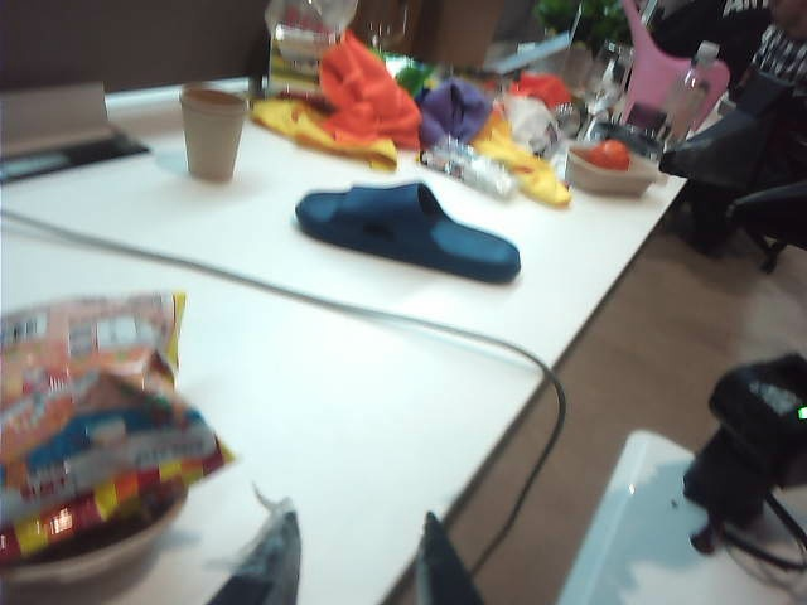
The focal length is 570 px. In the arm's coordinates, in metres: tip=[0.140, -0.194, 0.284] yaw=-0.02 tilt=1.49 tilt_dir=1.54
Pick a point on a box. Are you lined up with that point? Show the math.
Box: pixel (88, 555)
Going straight down, the gripper lands: below the picture
Gap right in the picture ≈ -0.118 m
Gap up in the picture ≈ 0.112 m
Picture right, in the arm's axes = (cos(yaw), sin(yaw)) = (cos(-0.02), sin(-0.02)) = (1.000, -0.020)
Picture up, in the arm's axes = (-sin(yaw), cos(yaw)) = (0.020, 1.000)
Move = gap right × picture right + gap up × picture up = -0.118 × (1.000, -0.020) + 0.112 × (0.020, 1.000) = (-0.116, 0.114) m
Target = tip + move = (0.140, -0.194) + (-0.116, 0.114) = (0.024, -0.080) m
Distance to move = √((-0.116)² + 0.114²) = 0.163 m
Lined up (within 0.02 m)? 0.163 ≥ 0.02, so no
